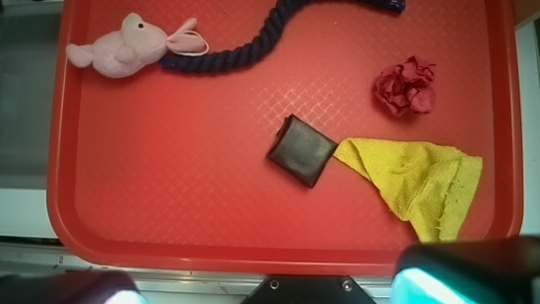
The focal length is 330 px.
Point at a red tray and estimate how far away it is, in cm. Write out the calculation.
Location: (170, 207)
Edge pixels: (54, 97), (518, 107)
Size in pixels = √((518 - 54)² + (107 - 97)²) = 464 px
Actual size ≈ 39.2 cm
Distance from the camera = focal length · actual size / size in pixels = 330 · 39.2 / 464 = 27.9 cm
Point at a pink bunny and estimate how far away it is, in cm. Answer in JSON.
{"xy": [131, 43], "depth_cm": 25.0}
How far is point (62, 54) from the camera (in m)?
0.265
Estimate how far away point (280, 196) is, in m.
0.267
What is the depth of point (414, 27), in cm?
27.9
